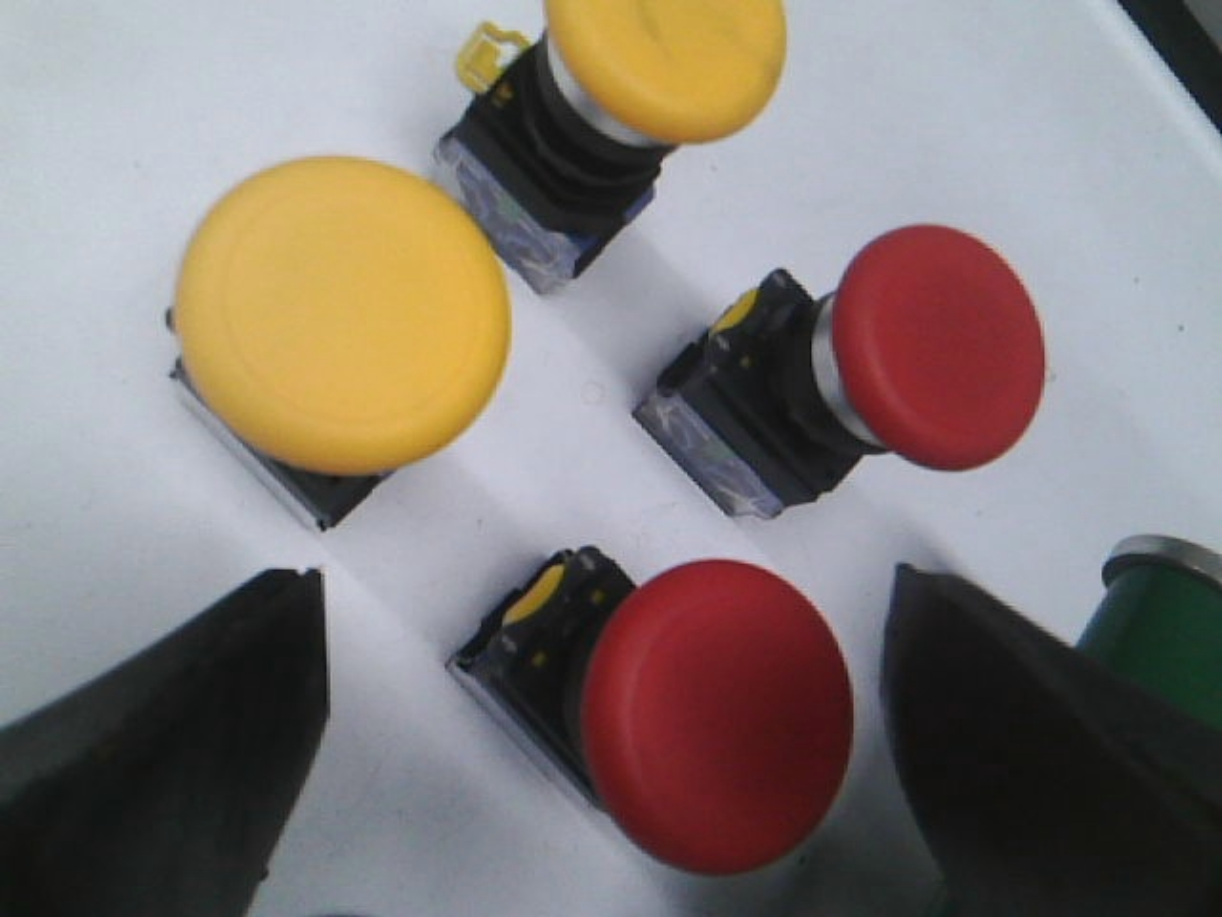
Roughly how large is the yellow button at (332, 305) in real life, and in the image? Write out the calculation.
Real size ≈ 3.8 cm
Endpoints: (224, 197), (459, 432)
Size in pixels = √((459 − 224)² + (432 − 197)²) = 332 px
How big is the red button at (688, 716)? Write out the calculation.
Real size ≈ 3.7 cm
Endpoints: (583, 716), (852, 716)
Size in pixels = 852 − 583 = 269 px
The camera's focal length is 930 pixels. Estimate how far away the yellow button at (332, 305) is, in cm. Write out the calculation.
Distance = focal length × real size / size in pixels = 930 × 3.8 / 332 = 10.6 cm
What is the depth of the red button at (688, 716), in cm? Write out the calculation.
Distance = focal length × real size / size in pixels = 930 × 3.7 / 269 = 12.8 cm
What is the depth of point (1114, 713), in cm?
7.8
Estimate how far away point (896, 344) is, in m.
0.139
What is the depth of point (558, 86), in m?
0.145
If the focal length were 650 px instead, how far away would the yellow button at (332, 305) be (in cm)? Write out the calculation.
Distance = focal length × real size / size in pixels = 650 × 3.8 / 332 = 7.4 cm
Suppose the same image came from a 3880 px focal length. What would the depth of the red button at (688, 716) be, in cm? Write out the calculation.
Distance = focal length × real size / size in pixels = 3880 × 3.7 / 269 = 53.4 cm
